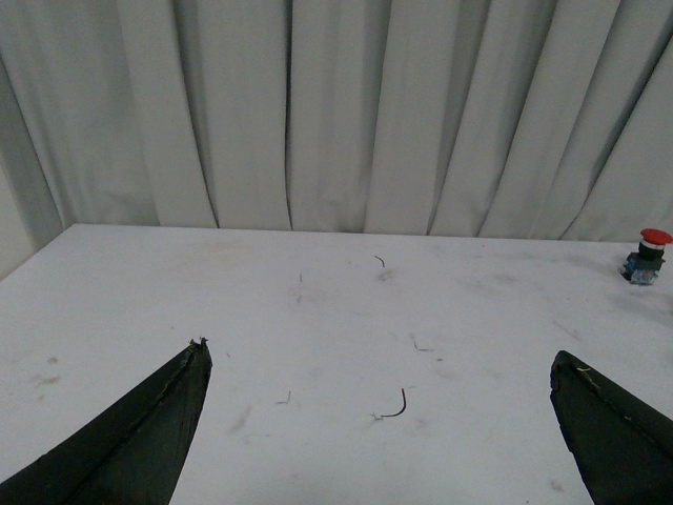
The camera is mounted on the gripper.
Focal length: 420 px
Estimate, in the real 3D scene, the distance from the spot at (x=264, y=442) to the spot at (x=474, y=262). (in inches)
16.6 in

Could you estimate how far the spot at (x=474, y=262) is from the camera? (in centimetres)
64.5 cm

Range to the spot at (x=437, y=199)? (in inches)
26.4 in

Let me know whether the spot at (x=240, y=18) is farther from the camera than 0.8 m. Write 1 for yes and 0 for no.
0

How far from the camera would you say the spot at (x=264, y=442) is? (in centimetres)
36.8 cm

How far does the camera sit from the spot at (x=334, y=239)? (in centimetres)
69.0 cm

